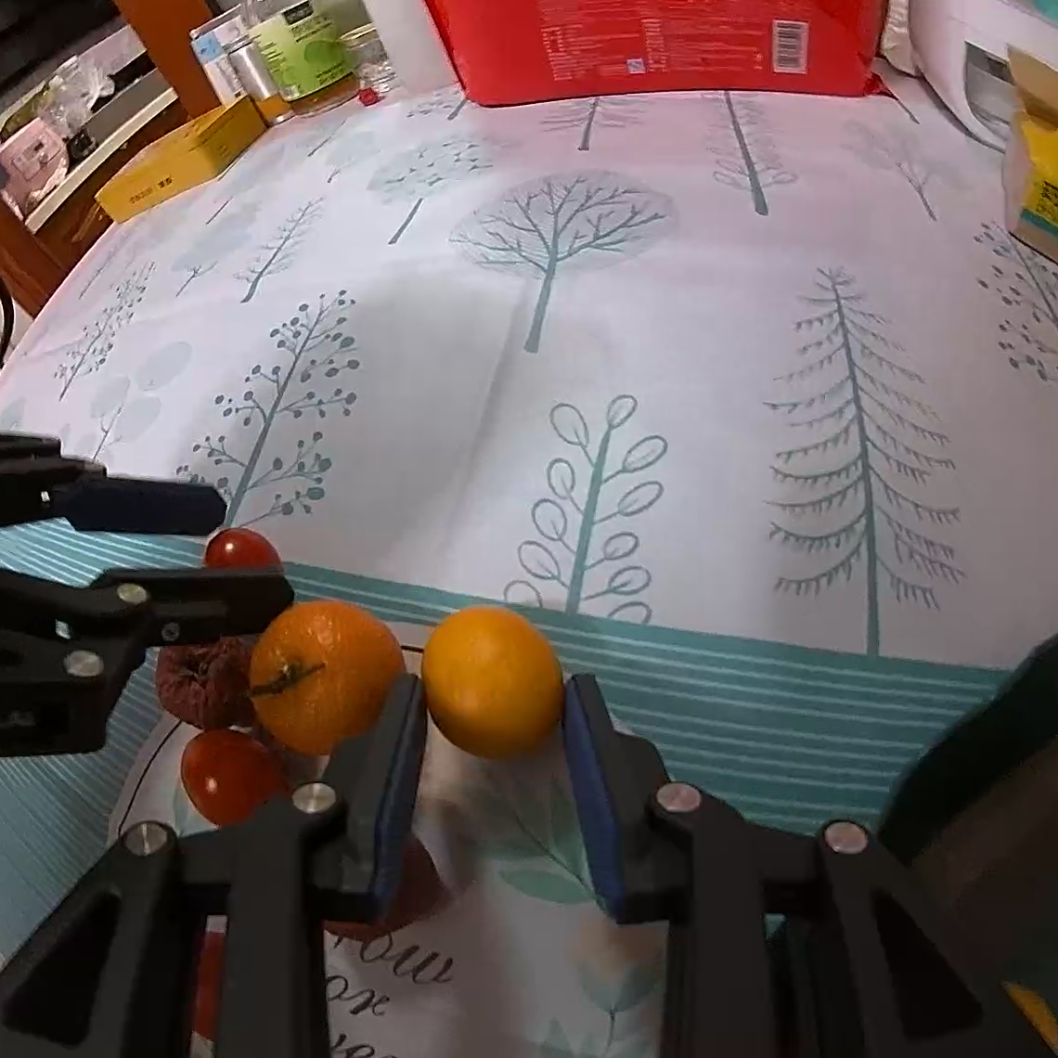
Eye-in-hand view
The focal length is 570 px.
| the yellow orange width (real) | 2.9 cm |
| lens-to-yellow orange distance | 11.0 cm |
